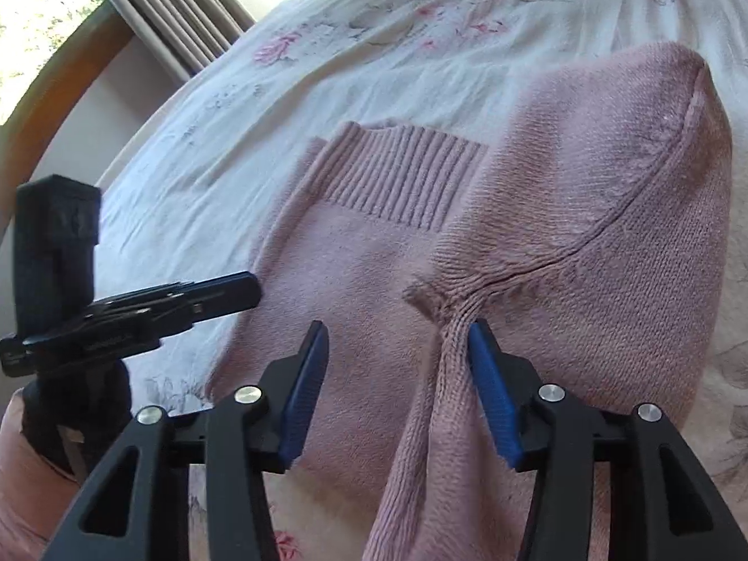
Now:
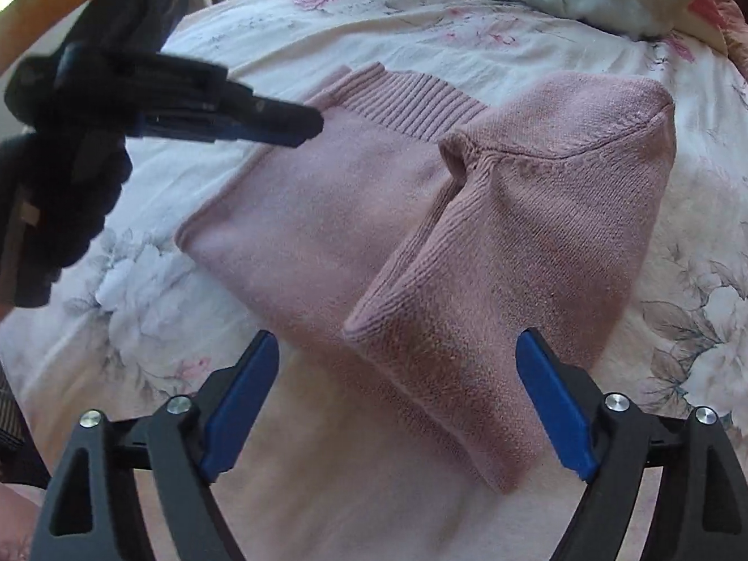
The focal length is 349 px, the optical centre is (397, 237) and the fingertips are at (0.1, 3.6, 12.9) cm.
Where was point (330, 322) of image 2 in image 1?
[370, 482]
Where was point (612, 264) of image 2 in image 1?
[661, 390]
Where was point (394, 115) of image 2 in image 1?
[384, 197]
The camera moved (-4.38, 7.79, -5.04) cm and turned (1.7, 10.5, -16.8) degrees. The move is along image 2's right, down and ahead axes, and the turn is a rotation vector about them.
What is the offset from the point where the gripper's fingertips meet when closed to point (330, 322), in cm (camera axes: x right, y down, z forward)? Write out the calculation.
Same point in image 1: (370, 482)
Lens distortion: too large to triangulate
Depth by eye ≈ 20.0 cm
Right of the camera = (x - centre x) * depth / focal length = (330 - 397) * 20.0 / 349 = -3.8 cm
Down from the camera = (y - centre y) * depth / focal length = (322 - 237) * 20.0 / 349 = 4.9 cm
Offset = (right, down, depth) - fingertips = (-3.8, 4.9, 20.0) - (0.1, 3.6, 12.9) = (-3.9, 1.3, 7.1) cm
If I closed now, would that point be between the fingertips? no
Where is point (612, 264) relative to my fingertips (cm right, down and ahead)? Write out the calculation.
Same point in image 1: (661, 390)
Lens distortion: too large to triangulate
Depth by eye ≈ 16.2 cm
Right of the camera ≈ 11.7 cm
Down from the camera ≈ 1.4 cm
Offset = (right, down, depth) - fingertips = (11.7, 1.4, 16.2) - (0.1, 3.6, 12.9) = (11.6, -2.2, 3.3) cm
If I closed now, would that point be between the fingertips? no
